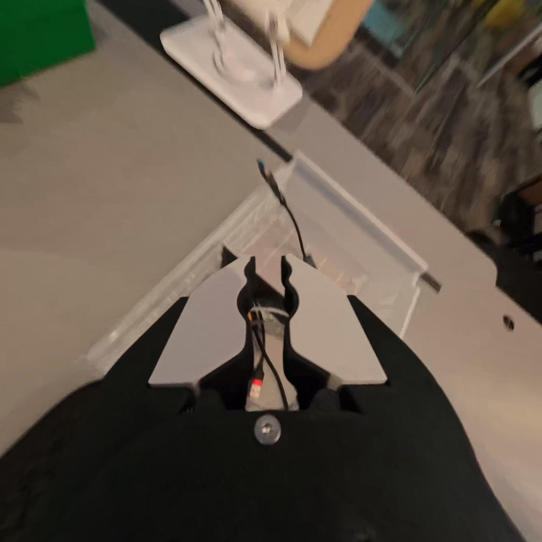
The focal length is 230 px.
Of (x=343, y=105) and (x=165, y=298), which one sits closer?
(x=165, y=298)

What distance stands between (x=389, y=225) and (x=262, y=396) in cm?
36.8

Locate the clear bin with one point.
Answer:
[205, 258]

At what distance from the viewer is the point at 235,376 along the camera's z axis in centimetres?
7.1

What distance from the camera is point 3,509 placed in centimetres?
17.5

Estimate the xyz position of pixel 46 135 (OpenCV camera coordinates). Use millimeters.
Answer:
(-280, -169, 283)

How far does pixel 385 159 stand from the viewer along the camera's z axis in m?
1.664

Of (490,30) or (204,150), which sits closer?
(204,150)

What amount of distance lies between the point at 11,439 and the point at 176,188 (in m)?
0.304

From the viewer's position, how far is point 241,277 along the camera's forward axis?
10.8cm

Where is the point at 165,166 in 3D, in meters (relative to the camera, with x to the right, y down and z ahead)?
(-0.149, -0.147, 0.322)

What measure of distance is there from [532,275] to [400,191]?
1.018 metres

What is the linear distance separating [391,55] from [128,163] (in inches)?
117.99

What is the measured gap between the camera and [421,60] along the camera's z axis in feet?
7.710

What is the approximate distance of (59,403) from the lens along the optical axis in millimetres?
206

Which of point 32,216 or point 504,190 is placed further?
point 504,190

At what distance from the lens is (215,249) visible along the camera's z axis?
8.69 inches

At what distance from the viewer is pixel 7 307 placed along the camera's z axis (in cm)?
22.5
